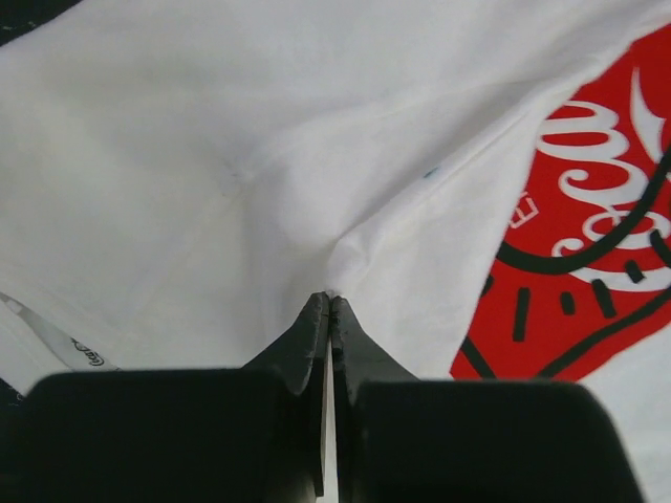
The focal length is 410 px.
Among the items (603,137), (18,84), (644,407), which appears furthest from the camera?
(644,407)

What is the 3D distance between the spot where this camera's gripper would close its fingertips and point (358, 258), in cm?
2.5

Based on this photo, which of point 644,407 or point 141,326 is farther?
point 644,407

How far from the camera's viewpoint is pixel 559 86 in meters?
0.16

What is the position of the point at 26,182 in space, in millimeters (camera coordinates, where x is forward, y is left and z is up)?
(162, 124, 29)

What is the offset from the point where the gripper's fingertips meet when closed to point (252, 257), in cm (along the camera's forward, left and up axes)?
(1.9, 3.3, 1.9)

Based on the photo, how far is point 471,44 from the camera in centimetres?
16.0

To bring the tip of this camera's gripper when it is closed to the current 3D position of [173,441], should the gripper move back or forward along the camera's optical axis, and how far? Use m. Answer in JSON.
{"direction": "back", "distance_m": 0.119}

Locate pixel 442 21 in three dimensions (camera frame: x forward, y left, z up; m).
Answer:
(0.157, -0.041, 0.091)

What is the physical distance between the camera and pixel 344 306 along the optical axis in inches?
5.07

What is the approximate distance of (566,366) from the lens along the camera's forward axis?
0.19 metres

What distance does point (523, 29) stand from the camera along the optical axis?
0.16m

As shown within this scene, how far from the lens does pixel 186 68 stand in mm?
152

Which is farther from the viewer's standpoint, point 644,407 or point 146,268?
point 644,407

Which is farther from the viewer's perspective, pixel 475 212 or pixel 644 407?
pixel 644 407

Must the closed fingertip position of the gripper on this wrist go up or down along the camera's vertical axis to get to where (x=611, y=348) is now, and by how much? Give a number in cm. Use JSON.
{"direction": "down", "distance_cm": 2.5}

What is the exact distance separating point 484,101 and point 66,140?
0.545ft

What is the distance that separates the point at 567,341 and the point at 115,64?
0.730ft

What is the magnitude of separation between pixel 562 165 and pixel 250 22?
0.455 ft

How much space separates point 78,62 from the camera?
0.489ft

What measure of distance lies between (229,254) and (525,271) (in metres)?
0.13

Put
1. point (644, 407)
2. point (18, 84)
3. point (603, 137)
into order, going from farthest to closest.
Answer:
point (644, 407)
point (603, 137)
point (18, 84)

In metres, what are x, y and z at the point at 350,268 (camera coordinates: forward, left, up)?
(0.163, -0.005, -0.005)

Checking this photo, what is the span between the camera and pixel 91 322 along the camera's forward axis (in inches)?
6.81

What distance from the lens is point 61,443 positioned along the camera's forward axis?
3.1 cm

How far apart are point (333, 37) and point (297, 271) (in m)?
0.09

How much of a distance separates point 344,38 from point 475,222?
0.09 meters
